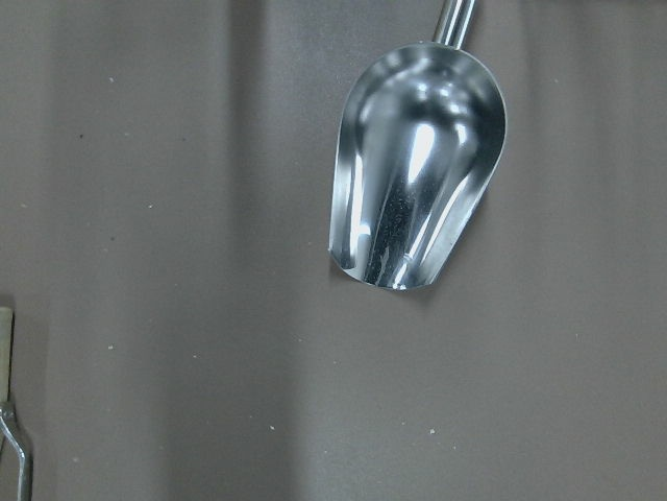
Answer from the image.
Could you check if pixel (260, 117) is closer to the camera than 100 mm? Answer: no
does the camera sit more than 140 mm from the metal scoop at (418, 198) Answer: yes
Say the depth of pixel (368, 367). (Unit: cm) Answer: 31.5
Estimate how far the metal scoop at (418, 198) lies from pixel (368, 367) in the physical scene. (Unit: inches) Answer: 4.5
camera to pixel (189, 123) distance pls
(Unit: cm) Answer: 32.6
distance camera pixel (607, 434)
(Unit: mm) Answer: 310
